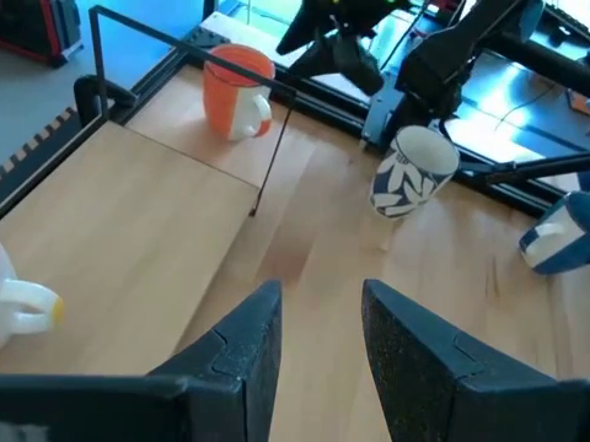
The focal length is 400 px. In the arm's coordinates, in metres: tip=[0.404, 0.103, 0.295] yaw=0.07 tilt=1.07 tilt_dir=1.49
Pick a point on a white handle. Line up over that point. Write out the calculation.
White handle: pixel (27, 294)
Spot straight below the gripper: below the picture
Offset right in the picture ≈ -0.134 m
Offset up in the picture ≈ 0.072 m
Picture right, in the arm's axes = (cos(yaw), sin(yaw)) = (cos(0.07), sin(0.07)) = (0.998, 0.070)
Picture up, in the arm's axes = (-sin(yaw), cos(yaw)) = (-0.070, 0.998)
Move = offset right × picture right + offset up × picture up = -0.134 × (0.998, 0.070) + 0.072 × (-0.070, 0.998) = (-0.139, 0.062) m
Goal = tip + move = (0.404, 0.103) + (-0.139, 0.062) = (0.265, 0.165) m
Distance to move = √((-0.139)² + 0.062²) = 0.152 m
Lined up already (within 0.02 m)? 0.152 ≥ 0.02, so no
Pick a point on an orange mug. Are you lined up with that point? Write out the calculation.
Orange mug: pixel (237, 109)
Spot straight below the gripper: below the picture
Offset right in the picture ≈ -0.015 m
Offset up in the picture ≈ 0.370 m
Picture right, in the arm's axes = (cos(yaw), sin(yaw)) = (cos(0.07), sin(0.07)) = (0.998, 0.070)
Picture up, in the arm's axes = (-sin(yaw), cos(yaw)) = (-0.070, 0.998)
Move = offset right × picture right + offset up × picture up = -0.015 × (0.998, 0.070) + 0.370 × (-0.070, 0.998) = (-0.041, 0.368) m
Goal = tip + move = (0.404, 0.103) + (-0.041, 0.368) = (0.363, 0.471) m
Distance to move = √((-0.041)² + 0.368²) = 0.370 m
Lined up (within 0.02 m)? 0.370 ≥ 0.02, so no
